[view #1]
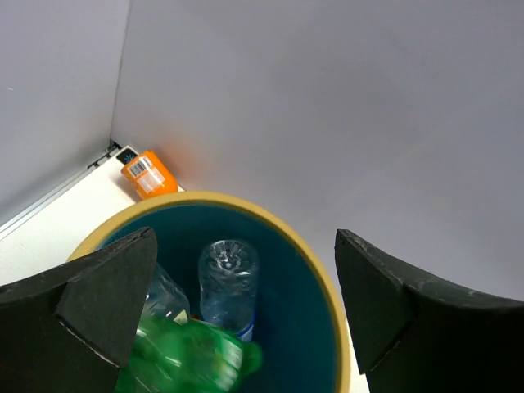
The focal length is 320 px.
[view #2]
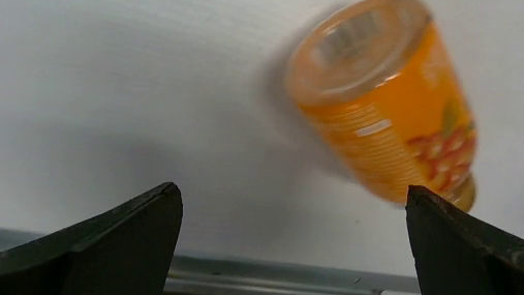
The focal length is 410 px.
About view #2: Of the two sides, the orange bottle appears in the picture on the right.
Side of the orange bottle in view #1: left.
